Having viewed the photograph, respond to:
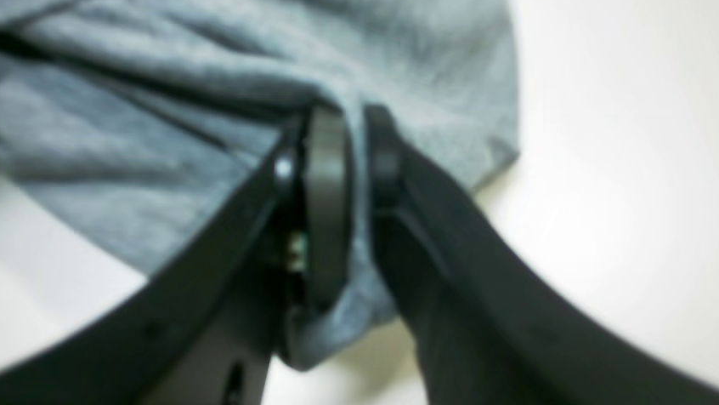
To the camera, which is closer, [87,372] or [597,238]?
[87,372]

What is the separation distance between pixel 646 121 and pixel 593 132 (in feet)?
0.080

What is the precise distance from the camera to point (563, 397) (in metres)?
0.050

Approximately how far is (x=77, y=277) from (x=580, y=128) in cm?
18.8

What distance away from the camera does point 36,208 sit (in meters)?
0.152

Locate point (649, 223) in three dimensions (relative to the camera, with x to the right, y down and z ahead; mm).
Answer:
(109, 7, 178)

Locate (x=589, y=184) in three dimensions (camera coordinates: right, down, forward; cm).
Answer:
(8.7, -0.7, 17.9)

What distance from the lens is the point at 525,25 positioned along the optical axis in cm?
19.4

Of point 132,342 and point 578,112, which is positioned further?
point 578,112

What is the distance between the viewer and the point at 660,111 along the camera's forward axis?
7.51 inches

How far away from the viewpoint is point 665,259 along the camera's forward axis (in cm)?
17.5

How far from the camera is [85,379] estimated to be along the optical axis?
49 millimetres

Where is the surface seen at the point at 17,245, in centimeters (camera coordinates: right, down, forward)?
(-11.0, 1.4, 14.8)

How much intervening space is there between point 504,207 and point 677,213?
6.9 cm

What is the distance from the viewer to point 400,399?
151 millimetres

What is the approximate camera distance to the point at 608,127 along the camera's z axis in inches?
7.33

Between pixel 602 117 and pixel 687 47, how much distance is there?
0.058 meters

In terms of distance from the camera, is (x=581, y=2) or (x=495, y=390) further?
(x=581, y=2)

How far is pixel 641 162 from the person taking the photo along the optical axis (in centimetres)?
18.4

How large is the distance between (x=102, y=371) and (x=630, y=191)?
0.186 meters

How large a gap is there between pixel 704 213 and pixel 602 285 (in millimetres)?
54
